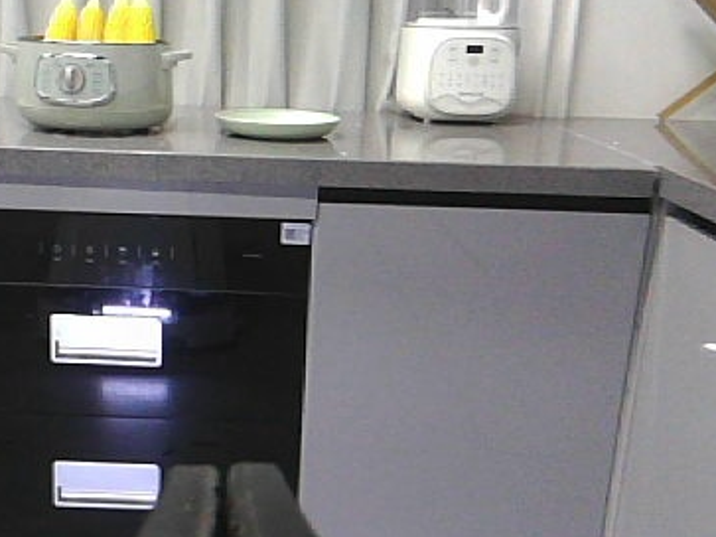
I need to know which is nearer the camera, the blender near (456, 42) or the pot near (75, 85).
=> pot
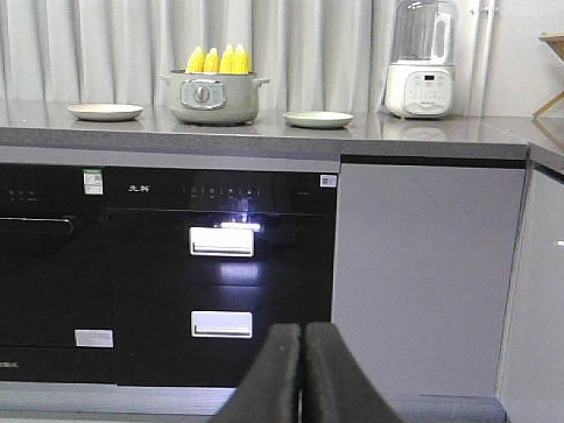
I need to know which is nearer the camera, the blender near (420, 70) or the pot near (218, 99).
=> pot
